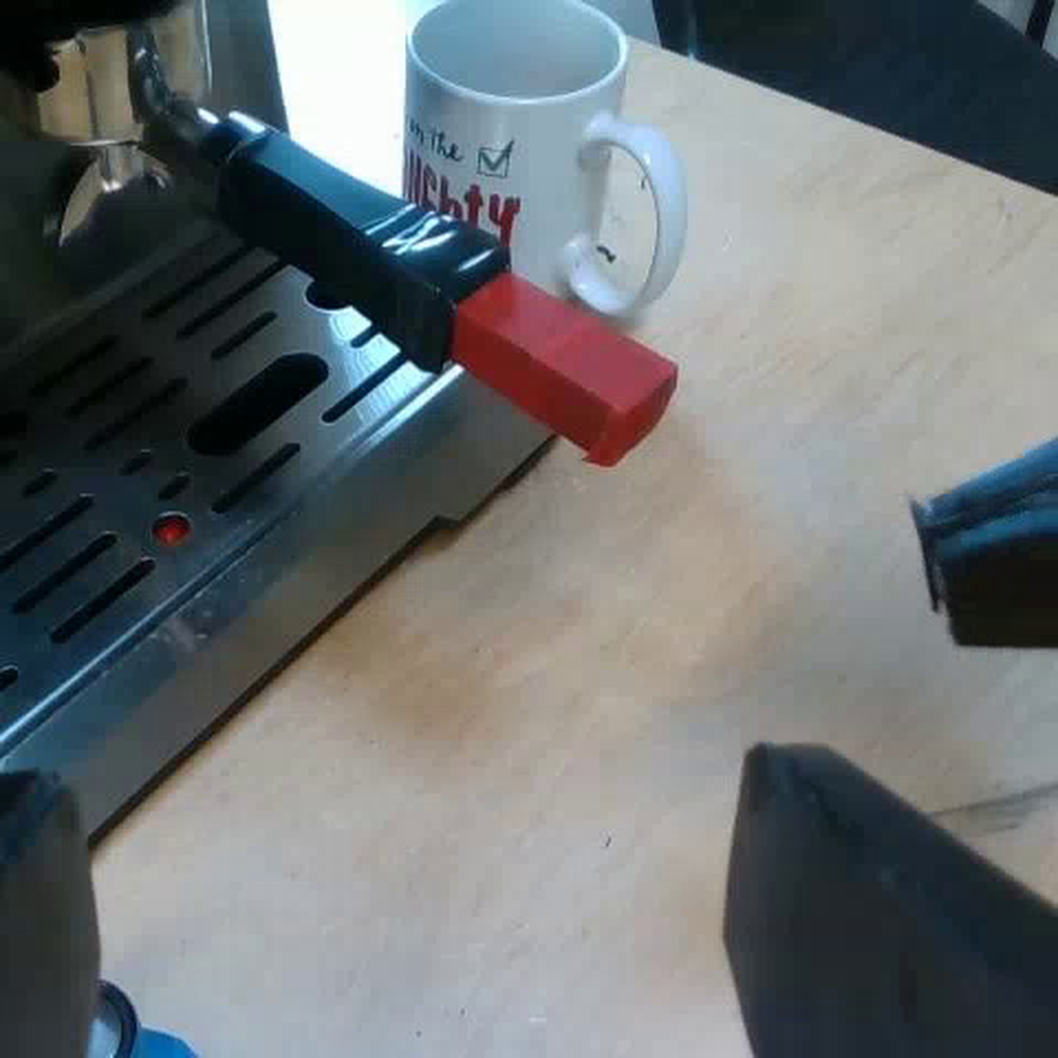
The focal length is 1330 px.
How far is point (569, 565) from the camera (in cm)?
44.8
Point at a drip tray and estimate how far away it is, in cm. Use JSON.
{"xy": [76, 563], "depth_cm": 37.5}
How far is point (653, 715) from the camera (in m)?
0.41
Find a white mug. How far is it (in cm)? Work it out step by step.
Location: (516, 155)
Edges: (406, 158), (677, 158)
Apparent span = 677 - 406 = 271 px
Actual span ≈ 10.3 cm
Depth = focal length * actual span / apparent span = 1330 * 10.3 / 271 = 50.5 cm
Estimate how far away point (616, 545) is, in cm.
45.4
